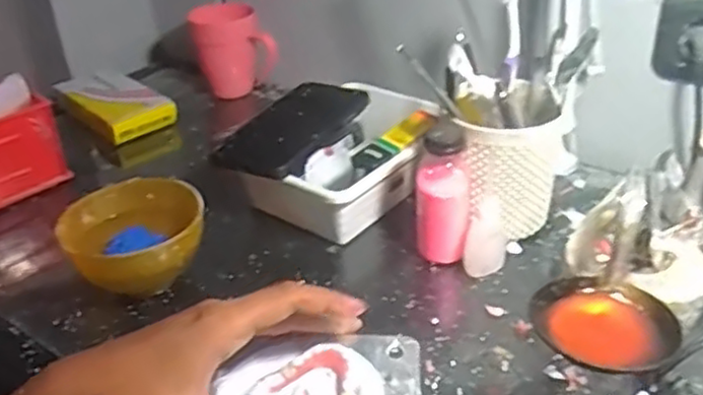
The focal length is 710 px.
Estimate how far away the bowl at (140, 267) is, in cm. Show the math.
Opposite edges: (54, 230), (203, 230)
True span ≈ 11.9 cm
Span in pixels = 203 − 54 = 149 px
Depth = focal length × true span ÷ span in pixels = 710 × 11.9 ÷ 149 = 56.7 cm
